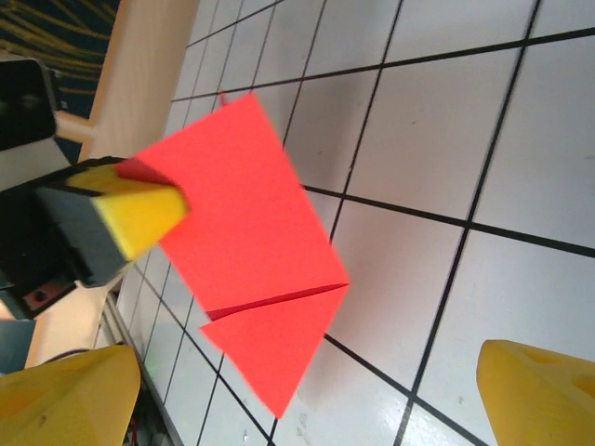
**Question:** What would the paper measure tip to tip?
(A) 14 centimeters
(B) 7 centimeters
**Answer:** A

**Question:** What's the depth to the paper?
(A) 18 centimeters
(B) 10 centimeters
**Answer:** A

